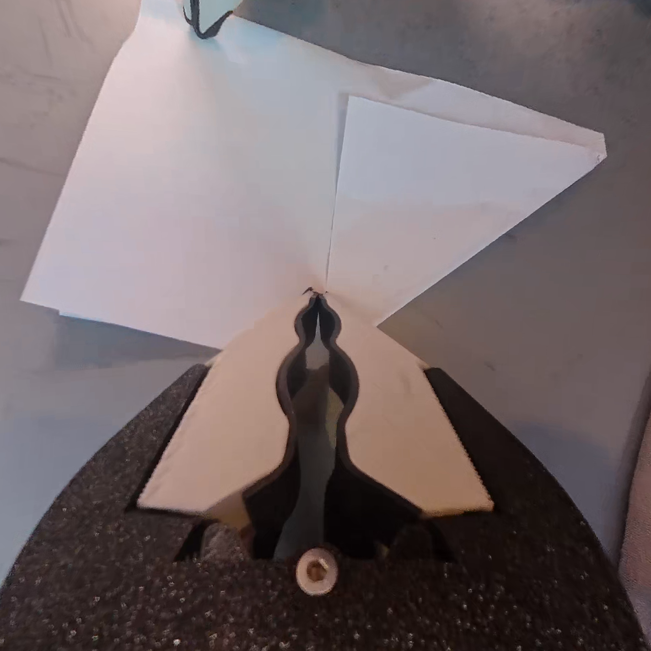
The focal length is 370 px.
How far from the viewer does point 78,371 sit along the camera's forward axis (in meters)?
0.130

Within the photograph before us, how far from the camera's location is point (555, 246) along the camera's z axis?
0.193 metres

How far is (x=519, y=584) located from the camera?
0.175 feet

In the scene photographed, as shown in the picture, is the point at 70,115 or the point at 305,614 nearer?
the point at 305,614

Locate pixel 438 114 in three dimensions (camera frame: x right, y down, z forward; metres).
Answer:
(0.055, -0.104, 0.185)

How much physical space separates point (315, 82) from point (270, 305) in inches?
4.14

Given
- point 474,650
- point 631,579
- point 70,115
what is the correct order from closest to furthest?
1. point 474,650
2. point 70,115
3. point 631,579

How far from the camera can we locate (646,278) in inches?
8.08

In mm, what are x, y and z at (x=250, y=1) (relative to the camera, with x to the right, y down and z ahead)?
(-33, -143, 168)

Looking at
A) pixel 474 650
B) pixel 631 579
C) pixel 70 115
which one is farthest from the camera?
pixel 631 579

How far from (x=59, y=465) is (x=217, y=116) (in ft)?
0.479

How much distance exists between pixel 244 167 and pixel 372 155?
59mm

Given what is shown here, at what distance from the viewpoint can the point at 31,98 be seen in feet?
0.456

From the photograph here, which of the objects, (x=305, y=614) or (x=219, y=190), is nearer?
(x=305, y=614)

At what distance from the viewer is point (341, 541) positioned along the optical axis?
14.3 centimetres

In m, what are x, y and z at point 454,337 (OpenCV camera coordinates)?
(0.059, 0.006, 0.170)

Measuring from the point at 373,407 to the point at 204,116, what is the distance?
141 mm

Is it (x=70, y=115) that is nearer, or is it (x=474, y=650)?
(x=474, y=650)

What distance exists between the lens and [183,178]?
0.149 meters

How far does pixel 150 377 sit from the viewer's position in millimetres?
135

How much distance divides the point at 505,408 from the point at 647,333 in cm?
10.0

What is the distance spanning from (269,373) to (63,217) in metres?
0.106

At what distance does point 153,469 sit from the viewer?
0.069m
